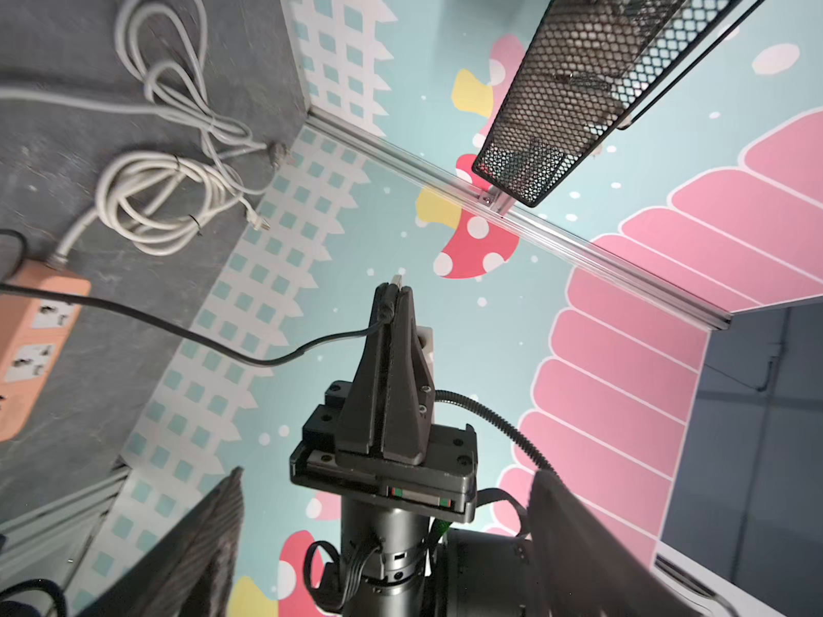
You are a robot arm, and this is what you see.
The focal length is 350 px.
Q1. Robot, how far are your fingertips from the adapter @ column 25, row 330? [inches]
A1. 14.5

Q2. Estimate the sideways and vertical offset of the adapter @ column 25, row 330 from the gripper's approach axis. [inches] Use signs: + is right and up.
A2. -12.1, -2.7

